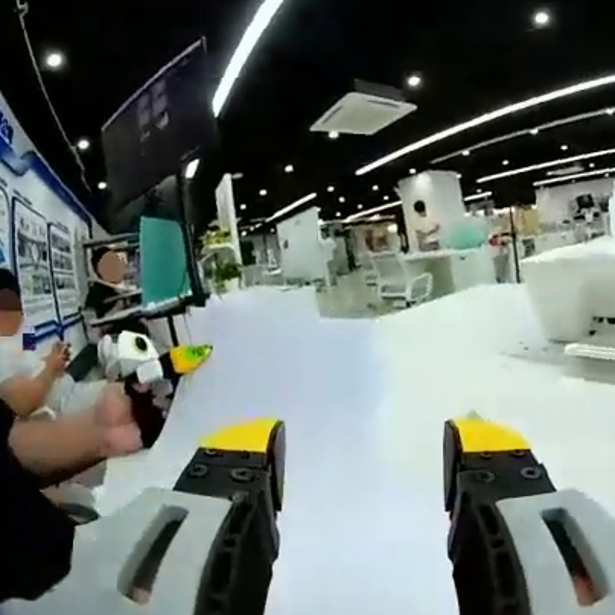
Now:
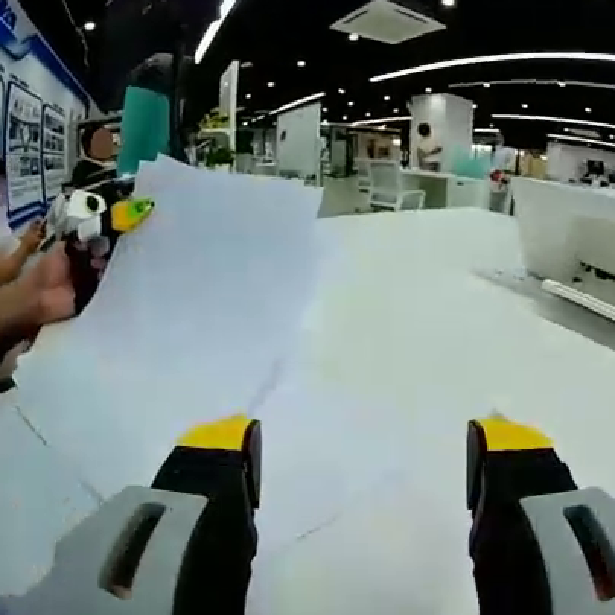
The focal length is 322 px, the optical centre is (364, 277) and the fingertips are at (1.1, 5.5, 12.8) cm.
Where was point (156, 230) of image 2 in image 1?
[210, 366]
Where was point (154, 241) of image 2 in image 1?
[209, 375]
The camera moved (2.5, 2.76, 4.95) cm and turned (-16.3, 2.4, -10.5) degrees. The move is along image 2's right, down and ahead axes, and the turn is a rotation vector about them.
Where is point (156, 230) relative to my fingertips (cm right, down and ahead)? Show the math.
Same point in image 1: (210, 366)
Lens distortion: too large to triangulate
Depth by eye ≈ 25.9 cm
Right of the camera ≈ -19.9 cm
Down from the camera ≈ -4.5 cm
From the fingertips = (right, down, depth) - fingertips = (-19.9, -4.5, 25.9) - (1.1, 5.5, 12.8) = (-21.0, -10.0, 13.1) cm
Would closing now pinch that exact spot? no
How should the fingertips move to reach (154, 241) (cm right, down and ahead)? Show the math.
Same point in image 1: (209, 375)
Lens distortion: too large to triangulate
Depth by eye ≈ 25.8 cm
Right of the camera ≈ -20.0 cm
Down from the camera ≈ -3.5 cm
From the fingertips = (right, down, depth) - fingertips = (-20.0, -3.5, 25.8) - (1.1, 5.5, 12.8) = (-21.1, -9.0, 13.0) cm
Would closing now pinch that exact spot? no
